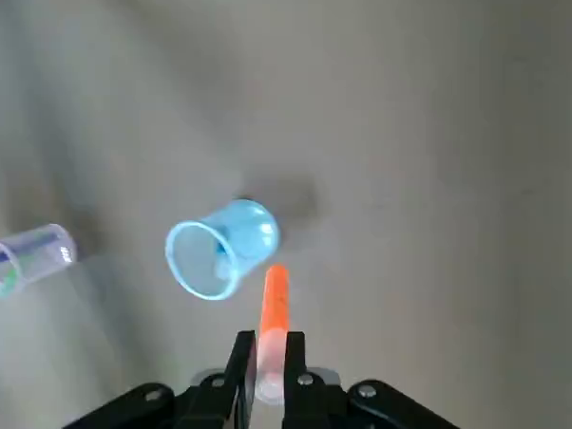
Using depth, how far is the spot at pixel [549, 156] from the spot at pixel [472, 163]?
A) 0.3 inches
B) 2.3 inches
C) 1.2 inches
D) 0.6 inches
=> B) 2.3 inches
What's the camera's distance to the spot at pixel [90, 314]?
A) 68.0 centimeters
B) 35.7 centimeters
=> A) 68.0 centimeters
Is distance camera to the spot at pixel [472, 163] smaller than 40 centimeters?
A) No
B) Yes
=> B) Yes
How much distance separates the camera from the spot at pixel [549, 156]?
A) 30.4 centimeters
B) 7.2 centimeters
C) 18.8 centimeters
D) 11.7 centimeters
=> A) 30.4 centimeters
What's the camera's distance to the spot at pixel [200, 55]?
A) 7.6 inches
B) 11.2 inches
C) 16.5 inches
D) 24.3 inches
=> C) 16.5 inches
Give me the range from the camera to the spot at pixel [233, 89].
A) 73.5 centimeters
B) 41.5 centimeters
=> B) 41.5 centimeters
